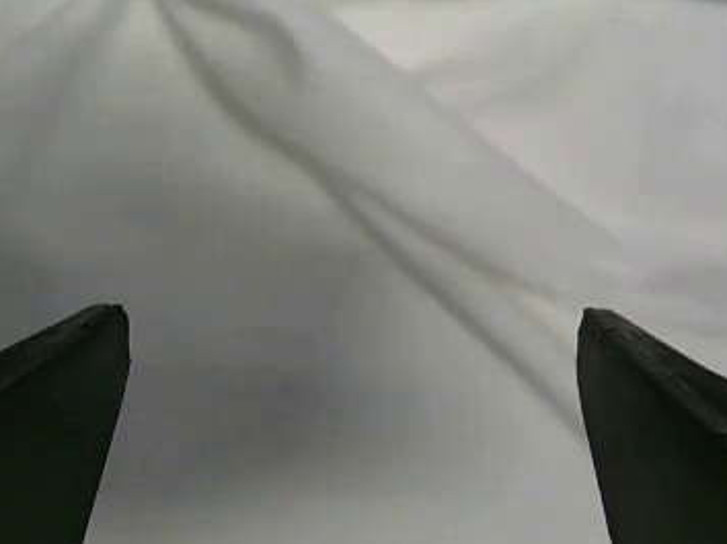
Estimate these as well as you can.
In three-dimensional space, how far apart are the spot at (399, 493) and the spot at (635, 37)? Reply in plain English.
Measured in 3D, the distance from the spot at (399, 493) to the spot at (635, 37) is 6.0 inches.
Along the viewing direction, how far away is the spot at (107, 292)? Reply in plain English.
The spot at (107, 292) is at a depth of 8.2 inches.
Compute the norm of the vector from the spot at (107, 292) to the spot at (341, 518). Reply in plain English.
Taking depth into account, the spot at (107, 292) and the spot at (341, 518) are 3.8 inches apart.
